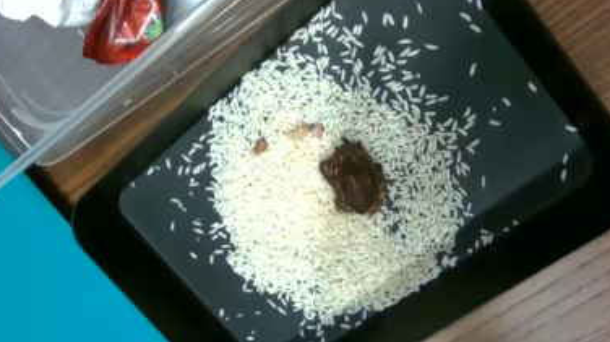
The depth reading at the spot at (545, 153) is 29.7cm.
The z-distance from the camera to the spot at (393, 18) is 28.9cm.
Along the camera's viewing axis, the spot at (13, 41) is 32.1cm out.
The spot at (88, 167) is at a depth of 34.1cm.
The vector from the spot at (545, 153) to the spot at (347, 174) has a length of 11.0cm.
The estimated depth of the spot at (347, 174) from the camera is 29.9cm.
